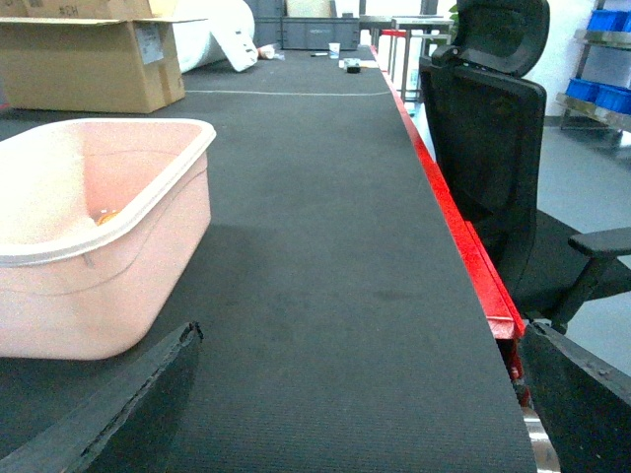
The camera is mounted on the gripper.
The real-world distance between the black office chair located at (494, 128) and the red strip located at (458, 236) is approximately 43 centimetres.
The real-world distance between the point at (165, 175) and the point at (160, 136) is approximately 20 centimetres.
The real-world distance between the point at (247, 105) and the point at (167, 227) is approximately 98 centimetres.
The real-world distance between the point at (160, 112) and the point at (128, 218) is approximately 102 centimetres.
